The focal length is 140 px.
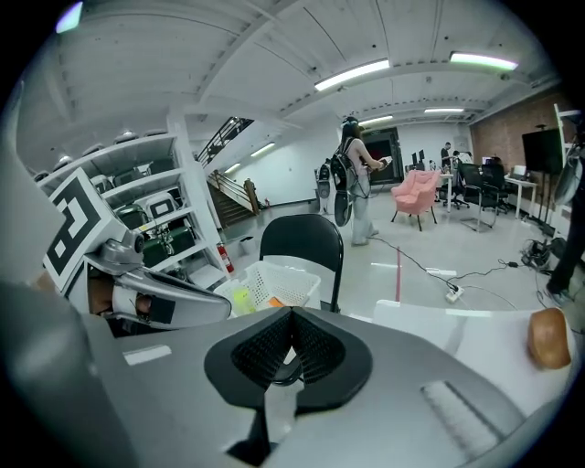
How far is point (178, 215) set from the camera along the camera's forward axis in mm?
1122

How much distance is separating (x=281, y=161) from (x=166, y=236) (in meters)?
4.56

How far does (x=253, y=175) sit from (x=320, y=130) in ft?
10.96

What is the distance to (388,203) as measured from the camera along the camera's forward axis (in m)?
3.10

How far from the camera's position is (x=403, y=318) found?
36.3cm

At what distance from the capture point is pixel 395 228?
1864 mm

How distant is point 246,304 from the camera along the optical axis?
0.51 m

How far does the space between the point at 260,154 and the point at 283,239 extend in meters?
5.67

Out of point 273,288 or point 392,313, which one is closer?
point 392,313

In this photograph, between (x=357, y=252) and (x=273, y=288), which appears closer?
(x=273, y=288)

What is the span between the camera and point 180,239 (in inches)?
47.28

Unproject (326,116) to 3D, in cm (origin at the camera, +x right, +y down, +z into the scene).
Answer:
(98.7, -354.1, 320.2)

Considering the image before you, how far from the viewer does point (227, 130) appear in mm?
3995

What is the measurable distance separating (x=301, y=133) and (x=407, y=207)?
386.6 cm

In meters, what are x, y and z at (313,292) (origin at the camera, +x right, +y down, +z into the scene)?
(0.058, 0.155, 0.378)

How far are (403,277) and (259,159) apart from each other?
5925mm

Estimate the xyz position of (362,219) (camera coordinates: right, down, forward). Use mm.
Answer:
(865, -225, 1606)

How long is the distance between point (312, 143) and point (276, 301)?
15.063ft

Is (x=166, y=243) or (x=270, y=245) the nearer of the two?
(x=270, y=245)

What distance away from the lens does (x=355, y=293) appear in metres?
1.04

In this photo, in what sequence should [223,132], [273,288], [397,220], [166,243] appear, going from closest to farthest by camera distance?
[273,288] < [166,243] < [397,220] < [223,132]

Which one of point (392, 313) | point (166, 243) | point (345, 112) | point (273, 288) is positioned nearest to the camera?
point (392, 313)

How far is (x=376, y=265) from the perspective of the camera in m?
1.28
